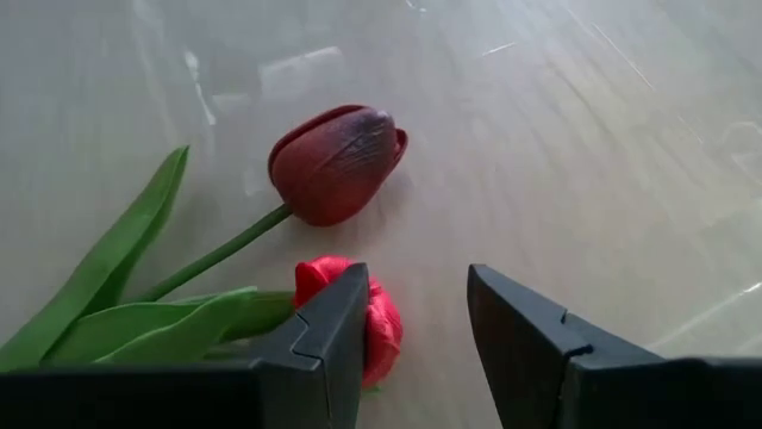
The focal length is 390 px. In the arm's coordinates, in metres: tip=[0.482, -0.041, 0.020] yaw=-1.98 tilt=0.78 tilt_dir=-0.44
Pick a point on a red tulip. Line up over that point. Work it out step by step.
Red tulip: at (381, 325)
Going straight down, the gripper lands at: (417, 297)
Error right in the picture ≈ -0.012 m
Error up in the picture ≈ -0.014 m
Picture right, in the arm's axes = (cos(yaw), sin(yaw)) = (cos(-1.98), sin(-1.98)) = (-0.398, -0.917)
Picture up, in the arm's axes = (-sin(yaw), cos(yaw)) = (0.917, -0.398)
Move = error right × picture right + error up × picture up = -0.012 × (-0.398, -0.917) + (-0.014) × (0.917, -0.398) = (-0.008, 0.017) m
Target = tip + move = (0.482, -0.041) + (-0.008, 0.017) = (0.474, -0.024) m
Distance to move = √((-0.008)² + 0.017²) = 0.019 m
Already lined up (within 0.02 m)? 0.019 < 0.02, so yes
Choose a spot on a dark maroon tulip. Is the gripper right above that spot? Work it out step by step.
Dark maroon tulip: at (337, 161)
Going straight down, the gripper lands at: (417, 297)
Error right in the picture ≈ -0.026 m
Error up in the picture ≈ 0.031 m
Picture right, in the arm's axes = (cos(yaw), sin(yaw)) = (cos(-1.98), sin(-1.98)) = (-0.398, -0.917)
Picture up, in the arm's axes = (-sin(yaw), cos(yaw)) = (0.917, -0.398)
Move = error right × picture right + error up × picture up = -0.026 × (-0.398, -0.917) + 0.031 × (0.917, -0.398) = (0.039, 0.012) m
Target = tip + move = (0.482, -0.041) + (0.039, 0.012) = (0.521, -0.029) m
Distance to move = √(0.039² + 0.012²) = 0.041 m
Lined up (within 0.02 m)? 0.041 ≥ 0.02, so no
